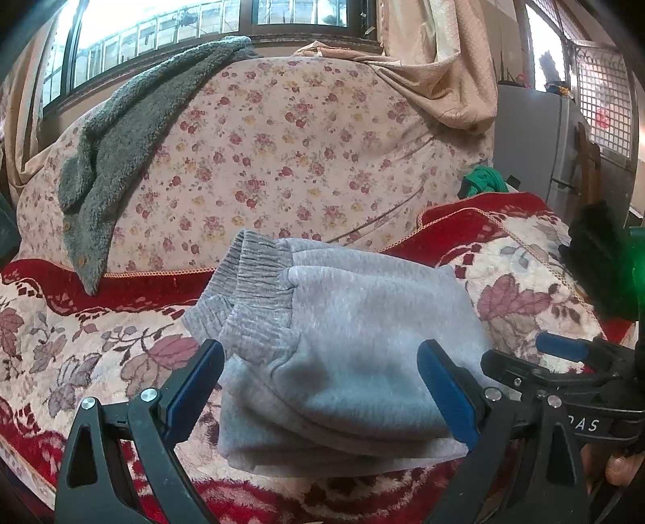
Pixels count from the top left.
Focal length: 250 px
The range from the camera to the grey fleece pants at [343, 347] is 173 mm.
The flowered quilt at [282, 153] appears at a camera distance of 505 mm.
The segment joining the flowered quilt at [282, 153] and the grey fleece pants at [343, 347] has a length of 469 mm.
